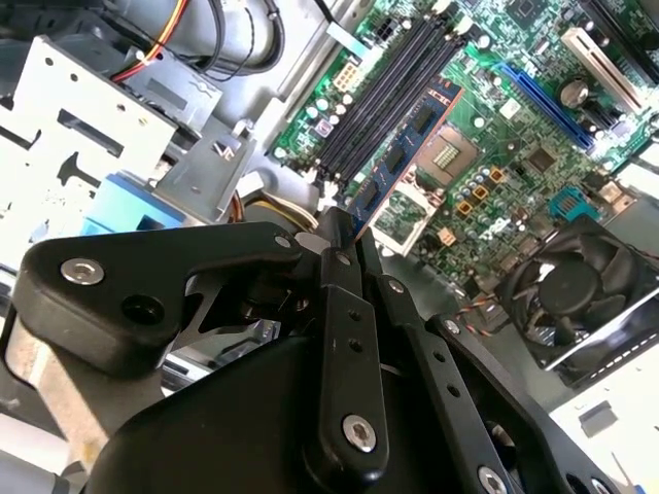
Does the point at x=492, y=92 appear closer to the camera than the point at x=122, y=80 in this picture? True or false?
False.
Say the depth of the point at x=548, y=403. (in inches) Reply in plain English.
The distance from the camera to the point at x=548, y=403 comes out to 10.8 inches.
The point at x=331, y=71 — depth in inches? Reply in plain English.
From the lens, the point at x=331, y=71 is about 12.0 inches away.
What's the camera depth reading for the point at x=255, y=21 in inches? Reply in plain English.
The point at x=255, y=21 has a depth from the camera of 11.7 inches.
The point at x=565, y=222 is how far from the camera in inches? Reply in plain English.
Looking through the camera, the point at x=565, y=222 is about 13.3 inches away.
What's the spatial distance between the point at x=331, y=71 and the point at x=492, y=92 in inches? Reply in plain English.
A string stretched from the point at x=331, y=71 to the point at x=492, y=92 would measure 4.9 inches.
